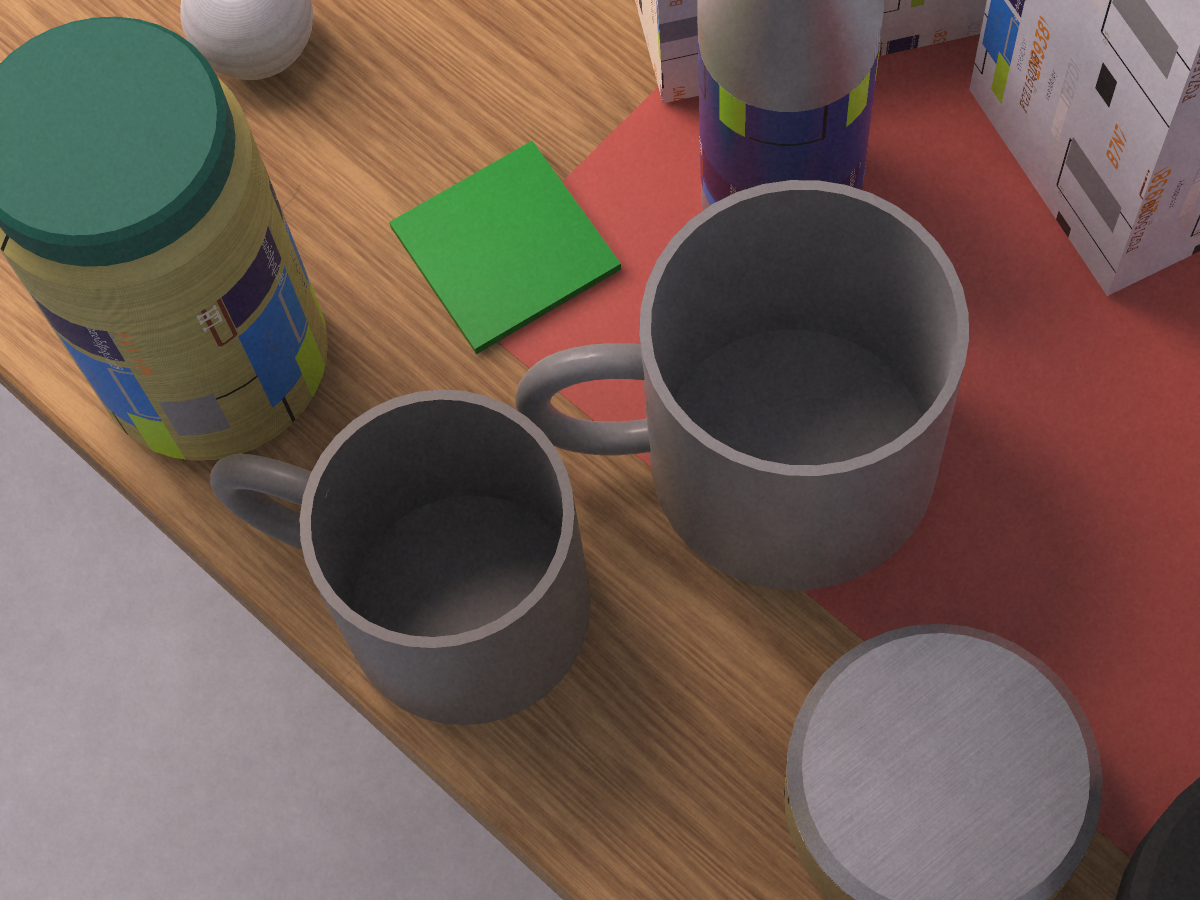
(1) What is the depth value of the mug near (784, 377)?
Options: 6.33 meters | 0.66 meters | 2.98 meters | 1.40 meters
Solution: 0.66 meters
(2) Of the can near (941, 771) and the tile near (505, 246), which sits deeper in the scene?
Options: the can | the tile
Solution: the tile
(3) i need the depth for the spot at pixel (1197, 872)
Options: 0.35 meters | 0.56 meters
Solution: 0.56 meters
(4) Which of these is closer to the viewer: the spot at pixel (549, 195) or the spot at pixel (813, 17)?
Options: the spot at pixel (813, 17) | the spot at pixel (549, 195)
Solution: the spot at pixel (813, 17)
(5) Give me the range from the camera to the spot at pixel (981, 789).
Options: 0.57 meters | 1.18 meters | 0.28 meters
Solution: 0.57 meters
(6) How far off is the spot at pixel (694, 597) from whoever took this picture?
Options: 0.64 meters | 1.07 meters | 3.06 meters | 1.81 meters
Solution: 0.64 meters
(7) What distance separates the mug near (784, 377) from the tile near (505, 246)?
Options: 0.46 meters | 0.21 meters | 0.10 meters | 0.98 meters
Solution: 0.10 meters
